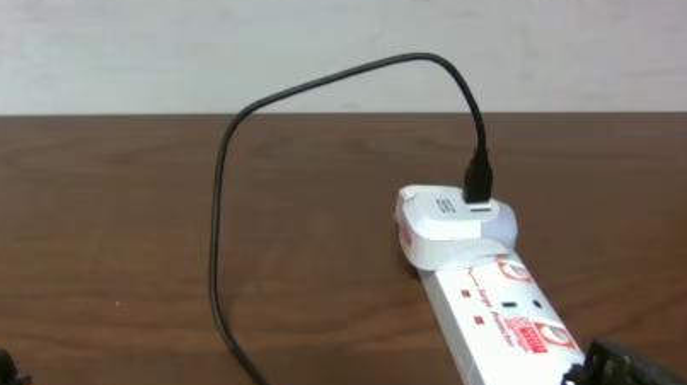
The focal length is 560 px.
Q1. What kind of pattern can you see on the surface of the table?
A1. The table has a wood grain pattern.

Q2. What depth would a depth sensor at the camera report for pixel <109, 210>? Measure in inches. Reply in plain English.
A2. The distance from the camera to pixel <109, 210> is 17in.

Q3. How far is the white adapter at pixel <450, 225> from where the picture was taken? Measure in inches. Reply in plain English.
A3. The z-distance from the camera to the white adapter at pixel <450, 225> is 14in.

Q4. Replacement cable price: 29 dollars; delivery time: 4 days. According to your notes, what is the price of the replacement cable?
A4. The replacement cable costs 29 dollars.

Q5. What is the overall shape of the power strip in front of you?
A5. The power strip is a long, rectangular bar.

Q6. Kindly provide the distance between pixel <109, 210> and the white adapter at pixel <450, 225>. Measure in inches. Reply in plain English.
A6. The straight-line distance between pixel <109, 210> and the white adapter at pixel <450, 225> is 10in.

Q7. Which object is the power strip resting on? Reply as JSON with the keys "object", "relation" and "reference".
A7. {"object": "power strip", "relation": "on", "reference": "table"}

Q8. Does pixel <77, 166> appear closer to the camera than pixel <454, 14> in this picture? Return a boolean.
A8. True

